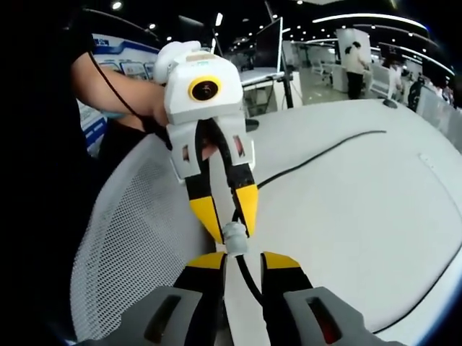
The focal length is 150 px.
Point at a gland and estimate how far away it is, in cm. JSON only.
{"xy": [235, 237], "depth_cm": 12.3}
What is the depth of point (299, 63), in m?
3.720
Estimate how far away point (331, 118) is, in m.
0.418
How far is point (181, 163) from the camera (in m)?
0.139
